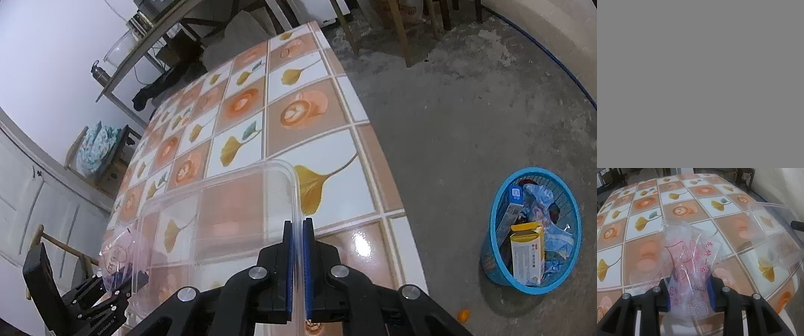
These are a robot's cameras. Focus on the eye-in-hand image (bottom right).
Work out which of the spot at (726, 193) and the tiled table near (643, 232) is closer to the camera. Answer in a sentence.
The tiled table near (643, 232) sits closer.

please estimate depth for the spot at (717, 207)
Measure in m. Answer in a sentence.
I'd say 0.255 m.

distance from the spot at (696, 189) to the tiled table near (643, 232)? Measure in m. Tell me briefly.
Estimated: 0.239 m.

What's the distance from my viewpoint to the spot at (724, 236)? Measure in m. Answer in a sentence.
It's about 0.201 m away.

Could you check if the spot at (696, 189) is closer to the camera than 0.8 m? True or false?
True.

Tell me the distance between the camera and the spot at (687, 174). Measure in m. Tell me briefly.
Estimated at 0.422 m.

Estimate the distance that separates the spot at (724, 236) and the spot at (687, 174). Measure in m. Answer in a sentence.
It comes to 0.444 m.

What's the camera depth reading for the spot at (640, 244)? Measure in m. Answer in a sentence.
It's about 0.182 m away.

